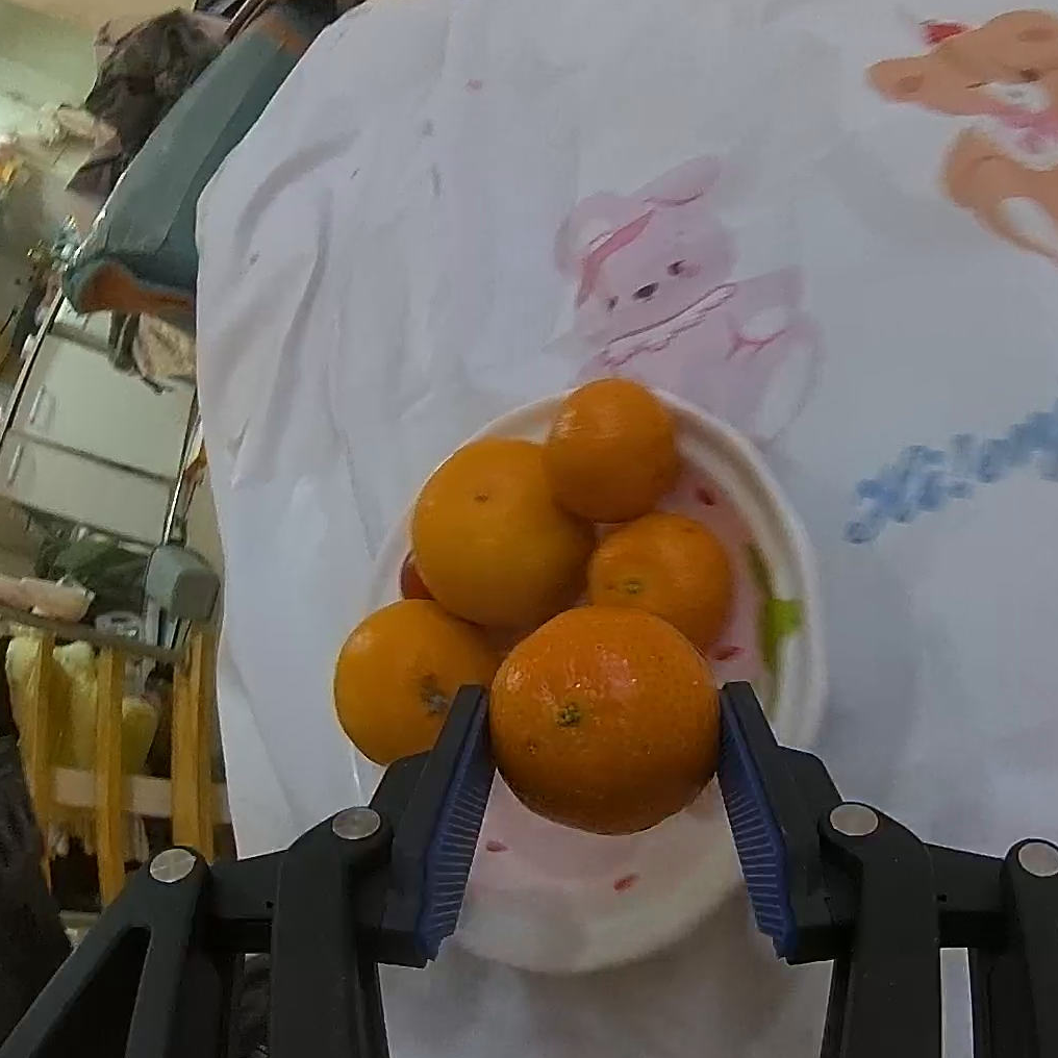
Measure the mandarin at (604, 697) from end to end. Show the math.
Actual size ≈ 4.1 cm
Edges: (604, 605), (604, 834)
Size in pixels = 834 − 605 = 229 px
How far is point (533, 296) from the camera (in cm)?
27.9
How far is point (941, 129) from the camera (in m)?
0.166
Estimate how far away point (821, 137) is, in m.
0.197
